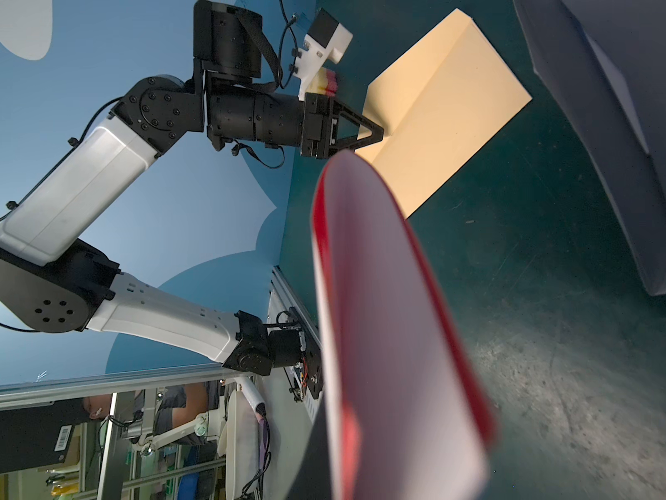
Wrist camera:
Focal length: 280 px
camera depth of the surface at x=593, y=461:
0.165 metres
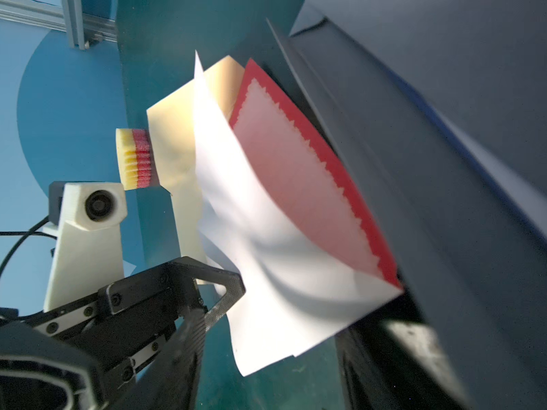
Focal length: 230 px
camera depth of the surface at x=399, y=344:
0.087 metres
